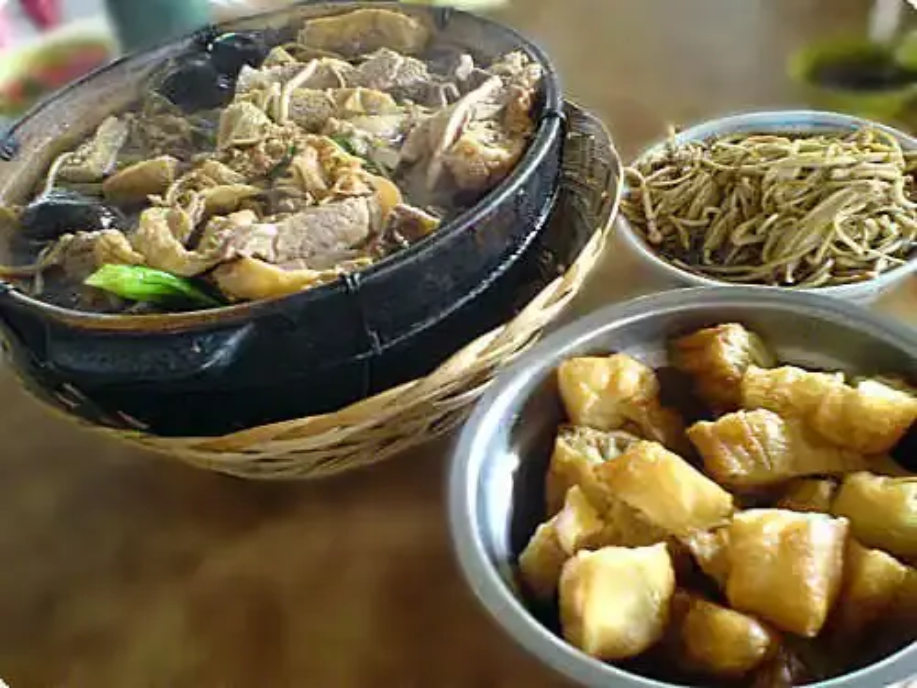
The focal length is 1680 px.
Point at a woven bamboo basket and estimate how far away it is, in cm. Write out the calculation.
Position in the image: (442, 384)
Edges: (222, 472), (618, 202)
Apparent size = √((618 − 222)² + (472 − 202)²) = 479 px
True size ≈ 19.0 cm
Depth = focal length × true size ÷ apparent size = 1680 × 19.0 ÷ 479 = 66.6 cm
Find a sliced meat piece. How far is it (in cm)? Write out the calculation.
Position in the image: (310, 235)
Edges: (226, 254), (380, 217)
Apparent size = √((380 − 226)² + (254 − 217)²) = 158 px
True size ≈ 6.3 cm
Depth = focal length × true size ÷ apparent size = 1680 × 6.3 ÷ 158 = 67.0 cm
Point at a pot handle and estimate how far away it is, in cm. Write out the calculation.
Position in the image: (142, 355)
Edges: (46, 358), (239, 351)
Apparent size = √((239 − 46)² + (358 − 351)²) = 193 px
True size ≈ 7.1 cm
Depth = focal length × true size ÷ apparent size = 1680 × 7.1 ÷ 193 = 61.8 cm
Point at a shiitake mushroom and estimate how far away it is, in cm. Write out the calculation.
Position in the image: (66, 217)
Edges: (21, 221), (120, 211)
Apparent size = √((120 − 21)² + (221 − 211)²) = 100 px
True size ≈ 4.2 cm
Depth = focal length × true size ÷ apparent size = 1680 × 4.2 ÷ 100 = 70.6 cm
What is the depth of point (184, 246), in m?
0.67
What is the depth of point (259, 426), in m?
0.64
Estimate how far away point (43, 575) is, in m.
0.69
